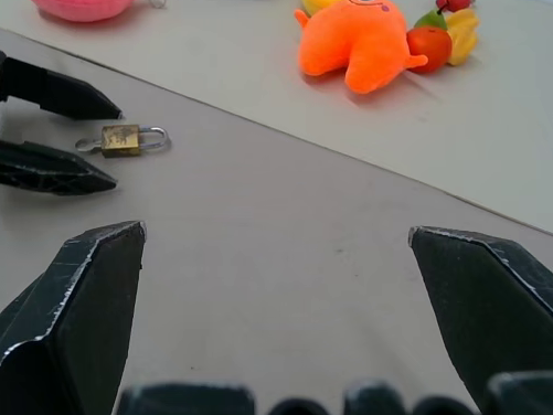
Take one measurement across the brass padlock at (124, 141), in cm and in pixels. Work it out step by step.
True size ≈ 5.8 cm
Edge pixels: (80, 141), (169, 141)
Size in pixels = 169 - 80 = 89 px
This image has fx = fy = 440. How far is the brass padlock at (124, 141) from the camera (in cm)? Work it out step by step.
Depth = focal length · true size / size in pixels = 440 · 5.8 / 89 = 28.7 cm
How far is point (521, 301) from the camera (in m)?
0.066
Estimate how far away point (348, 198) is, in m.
0.269
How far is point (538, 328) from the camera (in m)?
0.063
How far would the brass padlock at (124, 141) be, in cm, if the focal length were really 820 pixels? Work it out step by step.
Depth = focal length · true size / size in pixels = 820 · 5.8 / 89 = 53.4 cm
